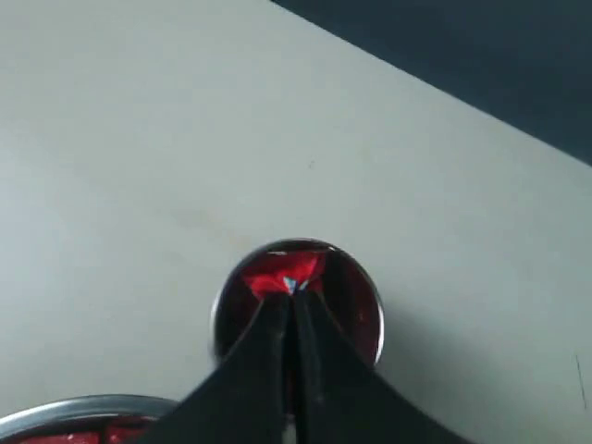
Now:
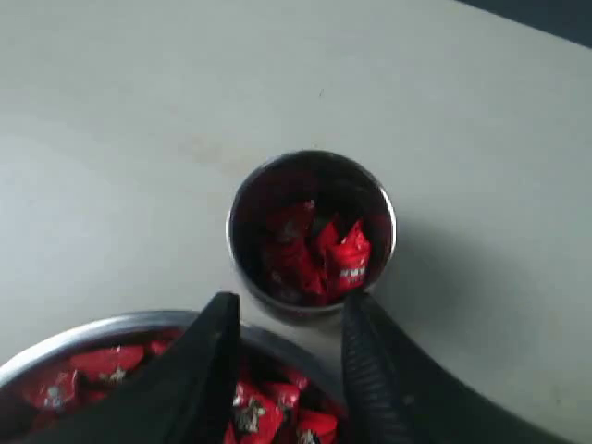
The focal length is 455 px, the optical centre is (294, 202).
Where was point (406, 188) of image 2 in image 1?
[388, 276]
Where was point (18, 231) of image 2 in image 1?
out of view
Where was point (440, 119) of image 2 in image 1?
[424, 213]
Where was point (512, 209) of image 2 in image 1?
[485, 309]
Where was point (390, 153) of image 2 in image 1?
[376, 239]
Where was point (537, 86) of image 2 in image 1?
[513, 192]
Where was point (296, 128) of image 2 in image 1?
[287, 204]
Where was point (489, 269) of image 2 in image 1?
[462, 367]
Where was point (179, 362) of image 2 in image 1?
on the gripper
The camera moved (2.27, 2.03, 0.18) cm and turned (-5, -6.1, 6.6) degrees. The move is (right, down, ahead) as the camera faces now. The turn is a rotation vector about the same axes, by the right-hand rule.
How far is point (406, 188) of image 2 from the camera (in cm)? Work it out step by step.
In image 1: (388, 276)
Lens distortion: small
Without the rotation = (388, 276) rotated by (5, 6.1, -6.6) degrees = (444, 223)
Shift in x = 444 - 406 = 38 px
Pixels from centre = 444 - 294 = 150 px
Depth = (focal length × move right - pixels from centre × move ahead) / shift = (455 × 2.27 - 150 × 0.18) / 38 = (1032.85 - 27) / 38 = 1005.85 / 38 = 26.5 cm
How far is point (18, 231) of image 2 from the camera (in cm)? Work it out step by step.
In image 1: out of view, so can't triangulate
Estimated depth ≈ 25.7 cm
